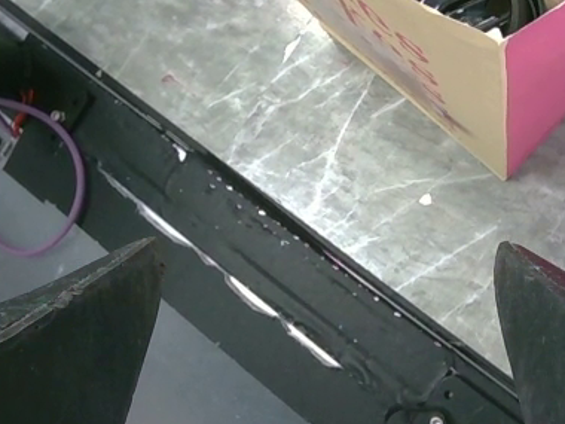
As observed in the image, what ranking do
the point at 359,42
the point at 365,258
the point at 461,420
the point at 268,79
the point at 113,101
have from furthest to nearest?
the point at 113,101 → the point at 268,79 → the point at 365,258 → the point at 461,420 → the point at 359,42

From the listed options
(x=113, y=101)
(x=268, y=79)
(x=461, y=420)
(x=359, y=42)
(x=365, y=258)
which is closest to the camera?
(x=359, y=42)

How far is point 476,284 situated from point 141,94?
35.2 cm

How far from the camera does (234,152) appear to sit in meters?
0.523

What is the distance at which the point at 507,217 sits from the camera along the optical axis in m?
0.427

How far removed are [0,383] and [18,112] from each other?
0.575m

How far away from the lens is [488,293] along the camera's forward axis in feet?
1.409

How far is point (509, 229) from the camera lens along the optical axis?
427 mm

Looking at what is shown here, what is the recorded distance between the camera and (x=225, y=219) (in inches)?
20.43

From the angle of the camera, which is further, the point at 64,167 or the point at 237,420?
the point at 64,167

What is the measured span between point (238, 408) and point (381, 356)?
0.130 meters

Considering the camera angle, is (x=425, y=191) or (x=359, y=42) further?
(x=425, y=191)

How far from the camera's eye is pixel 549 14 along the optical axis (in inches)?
7.03

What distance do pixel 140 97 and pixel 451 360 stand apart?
36.7cm

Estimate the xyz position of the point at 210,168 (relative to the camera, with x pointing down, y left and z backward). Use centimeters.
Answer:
(-3.9, 6.3, -53.0)

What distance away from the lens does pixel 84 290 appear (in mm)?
114

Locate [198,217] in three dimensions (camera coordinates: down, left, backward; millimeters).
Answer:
(5, 73, -528)

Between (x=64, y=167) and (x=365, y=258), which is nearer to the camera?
(x=365, y=258)

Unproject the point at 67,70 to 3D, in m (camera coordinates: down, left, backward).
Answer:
(-0.141, 0.212, -0.599)

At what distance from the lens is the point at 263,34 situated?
52.0cm

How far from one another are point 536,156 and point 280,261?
22.1 centimetres

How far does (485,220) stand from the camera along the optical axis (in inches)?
17.07

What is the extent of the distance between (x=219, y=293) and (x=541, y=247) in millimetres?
266
